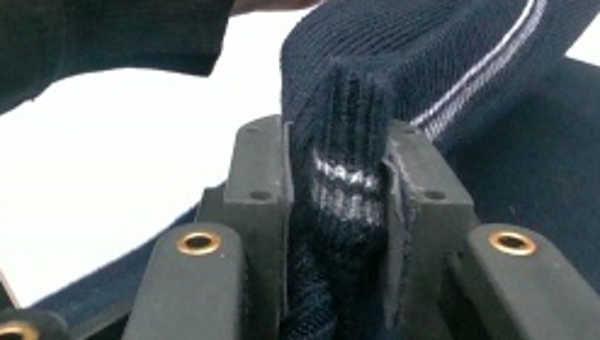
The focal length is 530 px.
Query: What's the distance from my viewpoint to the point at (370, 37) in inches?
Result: The depth is 5.3 inches.
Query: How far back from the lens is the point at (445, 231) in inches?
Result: Maybe 3.1 inches.
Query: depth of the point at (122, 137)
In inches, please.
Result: 11.5 inches or so.
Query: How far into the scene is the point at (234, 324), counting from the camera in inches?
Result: Roughly 2.3 inches.
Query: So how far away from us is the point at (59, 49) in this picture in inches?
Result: It's roughly 4.7 inches from the lens.
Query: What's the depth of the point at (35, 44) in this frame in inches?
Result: Approximately 4.5 inches.
